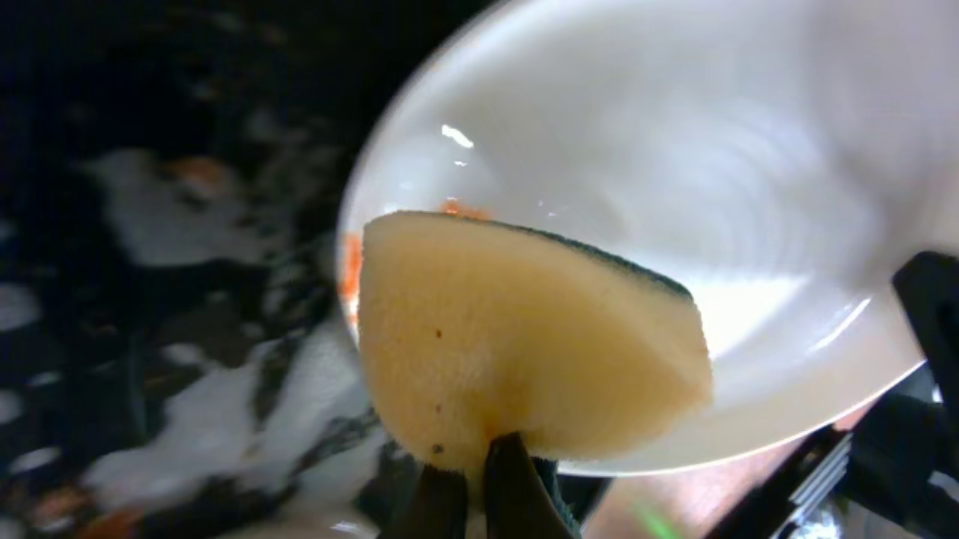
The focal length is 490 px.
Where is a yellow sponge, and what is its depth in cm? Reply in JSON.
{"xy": [523, 352], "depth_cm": 7.6}
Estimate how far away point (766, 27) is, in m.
0.12
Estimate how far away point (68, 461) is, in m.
0.13
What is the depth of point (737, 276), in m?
0.17
